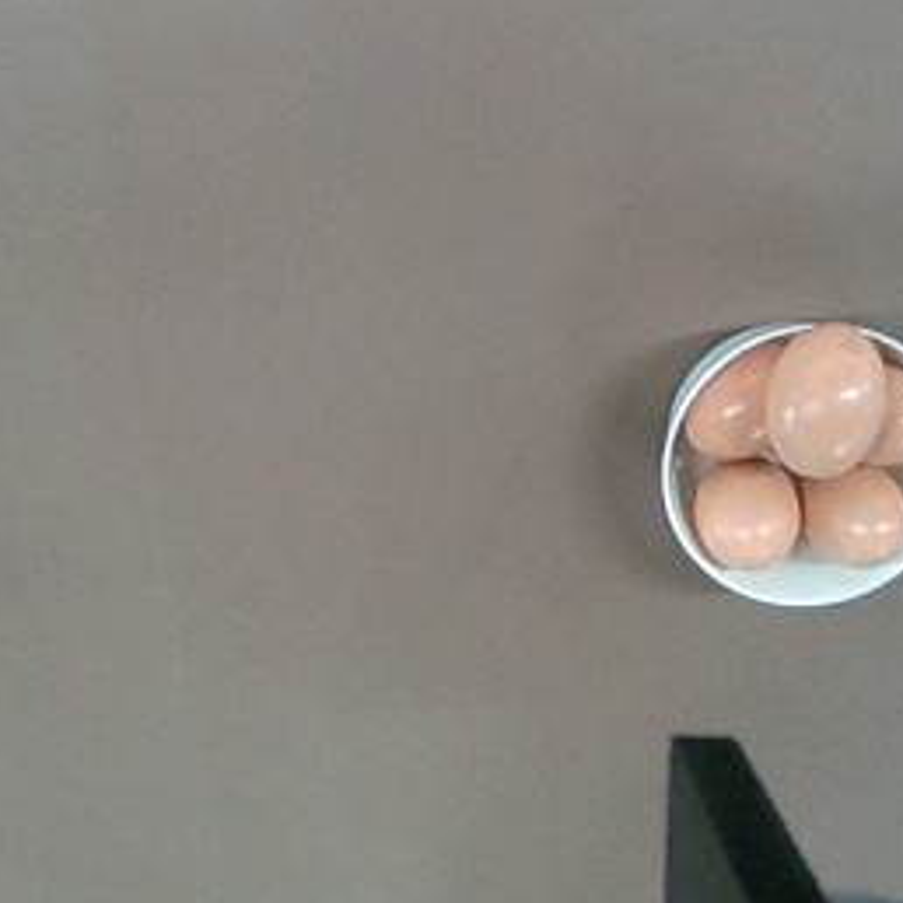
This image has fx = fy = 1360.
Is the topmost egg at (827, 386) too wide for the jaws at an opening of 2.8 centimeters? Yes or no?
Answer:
yes
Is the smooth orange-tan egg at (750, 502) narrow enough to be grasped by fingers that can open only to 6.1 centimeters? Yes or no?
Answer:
yes
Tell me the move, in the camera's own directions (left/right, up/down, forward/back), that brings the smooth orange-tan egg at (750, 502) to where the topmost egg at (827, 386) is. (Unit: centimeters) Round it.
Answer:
2 right / 5 up / 3 back
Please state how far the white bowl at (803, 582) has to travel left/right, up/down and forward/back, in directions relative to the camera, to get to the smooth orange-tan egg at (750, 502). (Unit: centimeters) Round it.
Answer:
3 left / 4 up / 2 back
